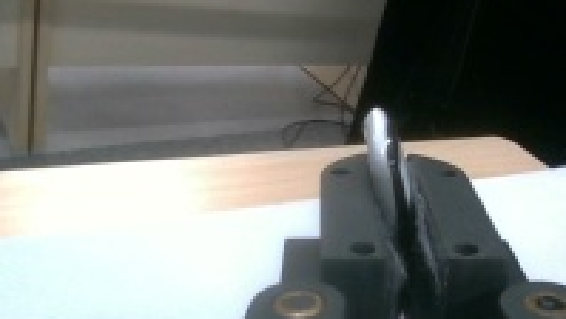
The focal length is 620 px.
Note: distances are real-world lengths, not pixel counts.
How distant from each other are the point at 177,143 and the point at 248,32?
37.7cm

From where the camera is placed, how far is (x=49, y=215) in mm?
431

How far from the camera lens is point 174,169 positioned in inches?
20.39

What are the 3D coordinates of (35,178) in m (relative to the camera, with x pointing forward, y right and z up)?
(0.465, -0.179, -0.014)

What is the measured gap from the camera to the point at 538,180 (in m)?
0.623

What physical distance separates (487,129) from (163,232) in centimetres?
133.9

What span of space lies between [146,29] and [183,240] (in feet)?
3.945

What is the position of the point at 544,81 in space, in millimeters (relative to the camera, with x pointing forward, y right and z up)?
(1440, 630, 188)

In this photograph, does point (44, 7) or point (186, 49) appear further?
point (186, 49)

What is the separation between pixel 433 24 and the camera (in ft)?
4.828

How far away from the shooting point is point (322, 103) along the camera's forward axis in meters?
2.164

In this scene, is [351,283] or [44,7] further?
[44,7]

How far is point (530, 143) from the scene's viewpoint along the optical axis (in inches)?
58.45

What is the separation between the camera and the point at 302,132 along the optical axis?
2.016 metres

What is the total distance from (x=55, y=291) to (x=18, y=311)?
0.022 m

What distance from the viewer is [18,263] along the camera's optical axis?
359mm

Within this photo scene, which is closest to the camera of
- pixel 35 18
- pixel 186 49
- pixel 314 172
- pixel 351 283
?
pixel 351 283
